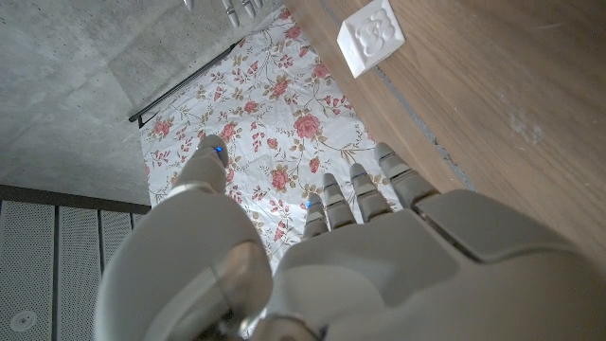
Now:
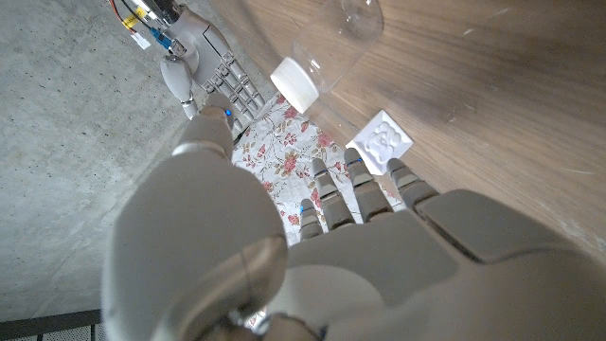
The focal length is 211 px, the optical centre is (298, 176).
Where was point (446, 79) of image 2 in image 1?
out of view
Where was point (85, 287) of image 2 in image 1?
[49, 166]
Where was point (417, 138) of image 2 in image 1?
[409, 33]
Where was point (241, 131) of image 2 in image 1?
[235, 41]
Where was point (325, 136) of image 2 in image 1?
[322, 67]
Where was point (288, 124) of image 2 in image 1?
[287, 44]
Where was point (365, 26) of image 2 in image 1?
out of view
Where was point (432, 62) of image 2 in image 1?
out of view
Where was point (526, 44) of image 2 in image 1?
out of view
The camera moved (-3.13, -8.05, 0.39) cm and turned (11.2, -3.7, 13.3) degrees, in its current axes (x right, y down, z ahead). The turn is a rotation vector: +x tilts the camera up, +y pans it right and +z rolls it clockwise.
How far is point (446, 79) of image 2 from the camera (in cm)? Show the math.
Same point in image 1: out of view, so can't triangulate
Estimated depth ≈ 14.6 cm
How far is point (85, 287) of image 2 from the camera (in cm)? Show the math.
Same point in image 1: (49, 166)
Lens distortion: small, but non-square pixels can throw off triangulation
Estimated depth ≈ 109.7 cm
